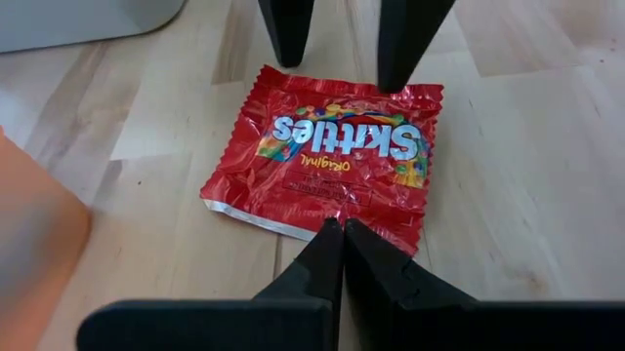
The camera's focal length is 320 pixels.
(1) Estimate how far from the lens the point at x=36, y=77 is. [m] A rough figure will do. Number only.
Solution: 0.18
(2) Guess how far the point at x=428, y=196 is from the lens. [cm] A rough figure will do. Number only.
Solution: 11
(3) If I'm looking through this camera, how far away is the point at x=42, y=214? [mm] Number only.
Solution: 111
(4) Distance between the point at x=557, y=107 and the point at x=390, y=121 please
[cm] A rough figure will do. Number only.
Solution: 6
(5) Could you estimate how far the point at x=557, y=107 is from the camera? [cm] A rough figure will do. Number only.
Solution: 12
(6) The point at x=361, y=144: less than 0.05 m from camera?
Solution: No
